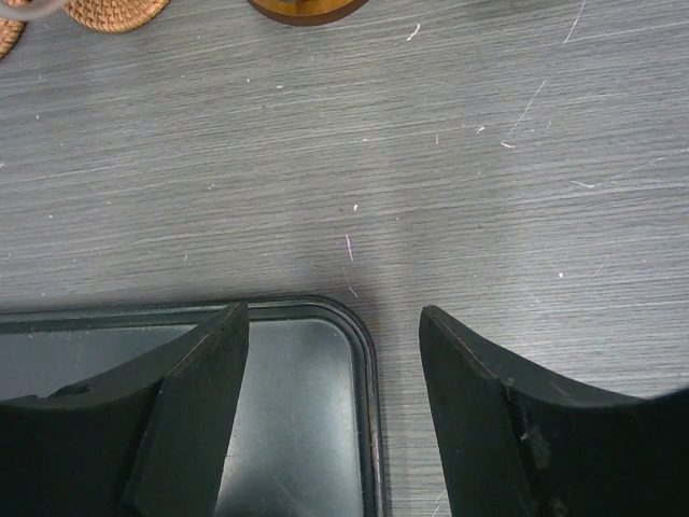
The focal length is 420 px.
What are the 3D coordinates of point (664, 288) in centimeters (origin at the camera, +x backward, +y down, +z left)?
(-23.1, 1.4, -18.0)

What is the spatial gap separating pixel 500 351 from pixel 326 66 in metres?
0.222

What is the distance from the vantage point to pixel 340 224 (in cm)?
25.7

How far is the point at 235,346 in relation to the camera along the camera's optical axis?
132 mm

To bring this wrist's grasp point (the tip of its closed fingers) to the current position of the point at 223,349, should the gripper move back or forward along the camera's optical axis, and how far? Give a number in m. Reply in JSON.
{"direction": "back", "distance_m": 0.031}

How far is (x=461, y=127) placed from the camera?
0.249 m

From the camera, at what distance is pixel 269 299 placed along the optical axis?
25.4 centimetres

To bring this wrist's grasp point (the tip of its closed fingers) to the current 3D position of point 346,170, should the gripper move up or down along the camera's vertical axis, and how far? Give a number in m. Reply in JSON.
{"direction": "up", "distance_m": 0.074}

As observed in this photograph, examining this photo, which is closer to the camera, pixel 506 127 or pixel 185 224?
pixel 506 127

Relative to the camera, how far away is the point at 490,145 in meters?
0.247

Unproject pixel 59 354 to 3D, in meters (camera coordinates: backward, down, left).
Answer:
(-0.279, 0.061, 0.186)

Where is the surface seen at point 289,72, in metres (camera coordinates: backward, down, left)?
(-0.265, -0.120, 0.031)

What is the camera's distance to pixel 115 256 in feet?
0.908

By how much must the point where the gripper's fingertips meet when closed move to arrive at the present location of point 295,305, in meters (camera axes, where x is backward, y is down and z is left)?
(-0.101, 0.007, 0.023)

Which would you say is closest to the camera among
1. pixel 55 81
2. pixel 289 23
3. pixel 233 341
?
pixel 233 341

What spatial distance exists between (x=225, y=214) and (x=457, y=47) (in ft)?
0.570

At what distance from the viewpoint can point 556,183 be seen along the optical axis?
0.241 metres

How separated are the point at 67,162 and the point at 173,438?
271 millimetres

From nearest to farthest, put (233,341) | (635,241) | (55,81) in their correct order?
(233,341) < (635,241) < (55,81)

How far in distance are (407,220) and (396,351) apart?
78 mm

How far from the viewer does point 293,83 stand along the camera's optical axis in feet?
0.866

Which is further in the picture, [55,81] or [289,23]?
[55,81]

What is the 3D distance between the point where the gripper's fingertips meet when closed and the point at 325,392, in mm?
121

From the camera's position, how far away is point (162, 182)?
274 millimetres

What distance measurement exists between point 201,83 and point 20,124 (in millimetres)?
134

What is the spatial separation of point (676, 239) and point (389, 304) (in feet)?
0.534

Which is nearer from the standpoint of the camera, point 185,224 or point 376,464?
point 376,464
